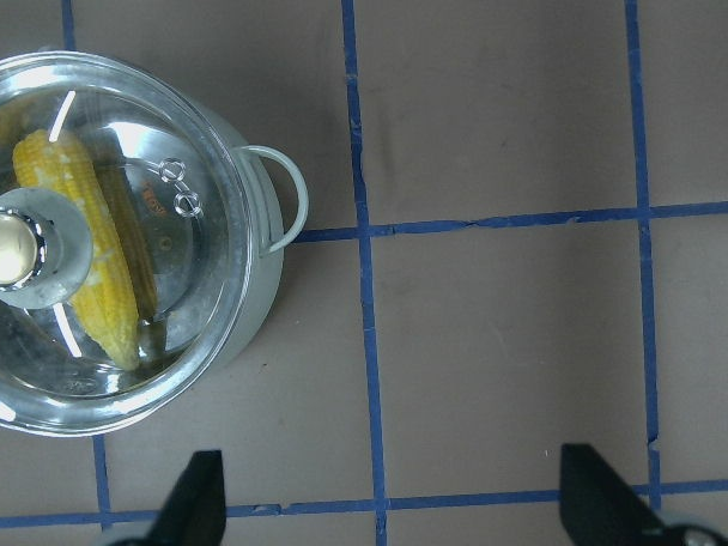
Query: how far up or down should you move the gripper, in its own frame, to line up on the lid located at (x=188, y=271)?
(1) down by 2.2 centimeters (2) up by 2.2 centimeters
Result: 2
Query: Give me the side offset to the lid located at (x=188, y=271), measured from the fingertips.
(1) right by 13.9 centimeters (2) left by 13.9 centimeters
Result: 2
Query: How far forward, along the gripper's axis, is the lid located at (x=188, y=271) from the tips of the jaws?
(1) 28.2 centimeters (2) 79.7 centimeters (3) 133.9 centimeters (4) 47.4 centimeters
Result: 1
